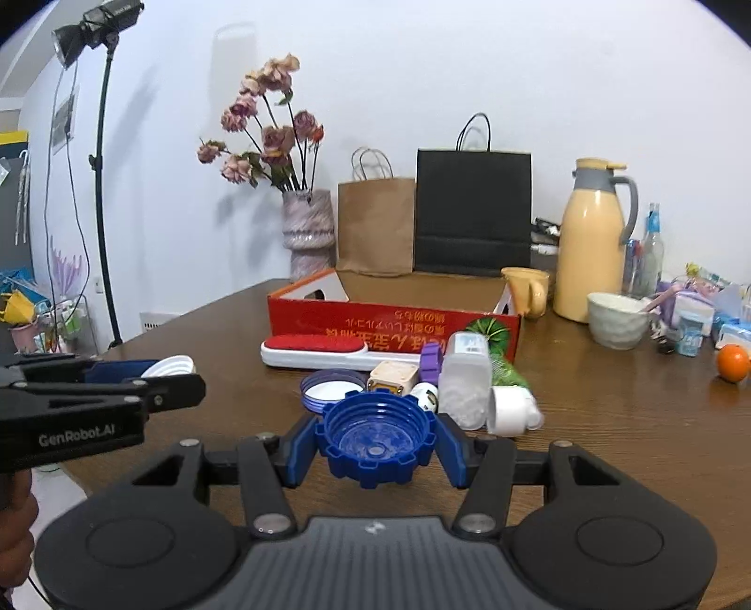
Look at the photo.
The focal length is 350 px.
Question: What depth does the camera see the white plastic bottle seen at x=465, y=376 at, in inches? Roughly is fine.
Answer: 11 inches

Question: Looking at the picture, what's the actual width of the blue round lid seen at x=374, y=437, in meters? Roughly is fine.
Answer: 0.04 meters

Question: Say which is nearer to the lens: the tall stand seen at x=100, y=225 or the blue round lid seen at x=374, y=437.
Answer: the blue round lid

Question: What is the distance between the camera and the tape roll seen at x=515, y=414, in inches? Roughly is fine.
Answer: 10 inches

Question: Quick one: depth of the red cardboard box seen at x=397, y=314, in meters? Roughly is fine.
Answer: 0.41 meters

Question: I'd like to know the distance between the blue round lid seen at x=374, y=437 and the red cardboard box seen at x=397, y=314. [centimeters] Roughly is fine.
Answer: 28 centimeters

